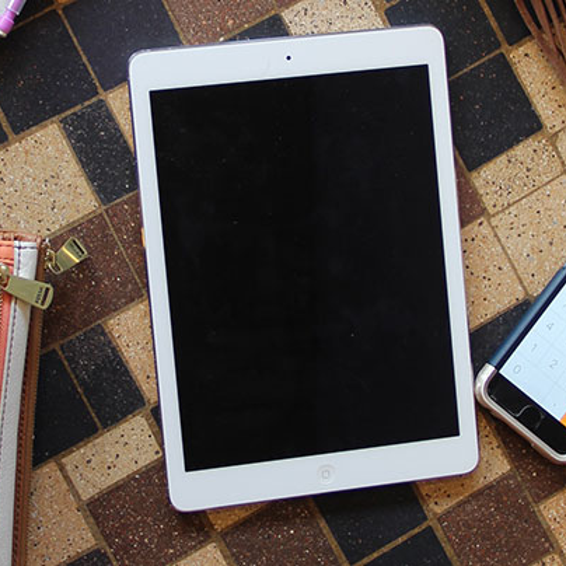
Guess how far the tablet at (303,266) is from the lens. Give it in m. Approximately 0.529 metres.
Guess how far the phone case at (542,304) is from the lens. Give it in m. Approximately 0.550 metres.
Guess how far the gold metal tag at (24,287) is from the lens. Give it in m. Approximately 0.507 metres.
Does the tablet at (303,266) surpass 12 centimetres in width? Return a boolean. true
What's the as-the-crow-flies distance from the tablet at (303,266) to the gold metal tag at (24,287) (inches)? Straight line: 5.5 inches.
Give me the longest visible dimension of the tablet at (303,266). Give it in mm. Roughly 230 millimetres.
